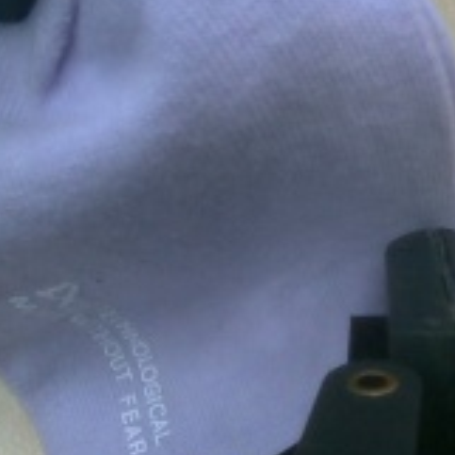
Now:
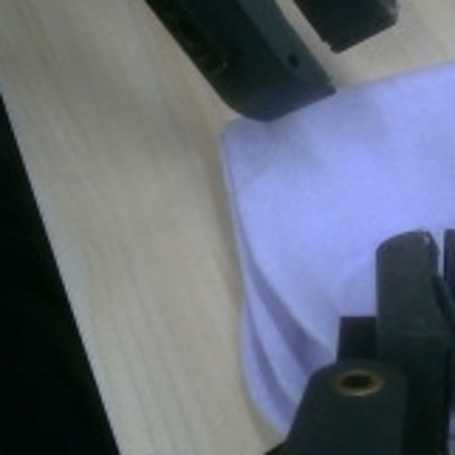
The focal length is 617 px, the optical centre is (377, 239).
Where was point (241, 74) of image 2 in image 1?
moved
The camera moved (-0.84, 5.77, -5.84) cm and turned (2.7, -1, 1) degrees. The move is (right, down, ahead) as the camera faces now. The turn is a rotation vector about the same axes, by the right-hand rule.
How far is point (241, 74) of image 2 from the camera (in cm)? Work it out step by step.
Match in image 1: it moved, so can't triangulate
Depth ≈ 13.2 cm
